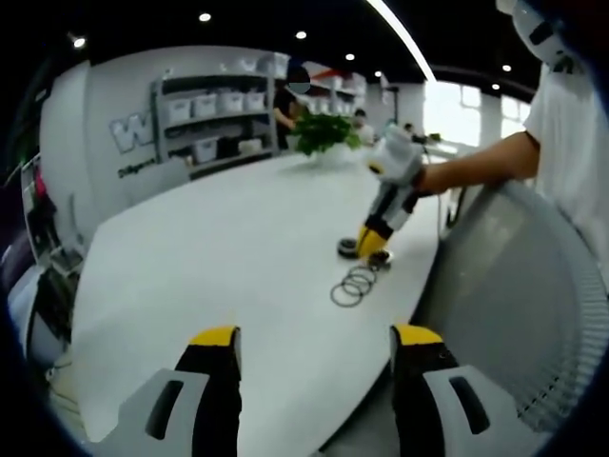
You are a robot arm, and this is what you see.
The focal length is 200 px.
- Can you see whether point <352, 224> or point <267, 296> is farther from the camera?
= point <352, 224>
- So how far is point <201, 180> from point <194, 355> (millimeters)? A rough figure will do.
= 1133
- Check whether the distance from the camera to point <194, 355> exceeds 40mm.
= yes
- What's the range from the camera to point <281, 298> (millimeters)? A rough figure will do.
= 270
- Which is nearer in depth, point <197, 276> or point <404, 97>?
= point <197, 276>
- Distance of point <201, 180> from the lens (millimeters)? A rough figure will do.
= 989
